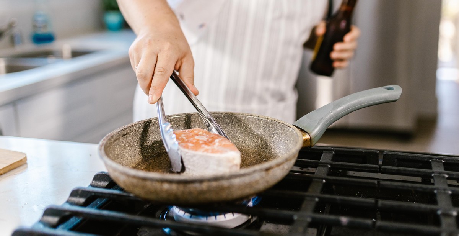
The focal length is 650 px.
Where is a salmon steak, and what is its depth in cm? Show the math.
Position in the image: (207, 153)
Endpoints: (176, 140), (240, 165)
Size in pixels = √((240 − 176)² + (165 − 140)²) = 69 px
Actual size ≈ 9.4 cm
Distance = focal length × actual size / size in pixels = 650 × 9.4 / 69 = 88.6 cm
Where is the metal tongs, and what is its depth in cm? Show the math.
Position in the image: (169, 130)
Endpoints: (173, 171), (189, 89)
Size in pixels = √((189 − 173)² + (171 − 89)²) = 84 px
Actual size ≈ 12.6 cm
Distance = focal length × actual size / size in pixels = 650 × 12.6 / 84 = 97.5 cm
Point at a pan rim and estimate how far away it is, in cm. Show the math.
Position in the image: (204, 178)
Endpoints: (102, 160), (300, 148)
Size in pixels = √((300 − 102)² + (160 − 148)²) = 198 px
Actual size ≈ 24.8 cm
Distance = focal length × actual size / size in pixels = 650 × 24.8 / 198 = 81.4 cm
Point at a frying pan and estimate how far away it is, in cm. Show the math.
Position in the image: (243, 131)
Endpoints: (110, 174), (397, 99)
Size in pixels = √((397 − 110)² + (174 − 99)²) = 297 px
Actual size ≈ 44.8 cm
Distance = focal length × actual size / size in pixels = 650 × 44.8 / 297 = 98.0 cm
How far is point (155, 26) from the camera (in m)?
1.128
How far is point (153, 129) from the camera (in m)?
1.029
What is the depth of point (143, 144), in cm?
101.2
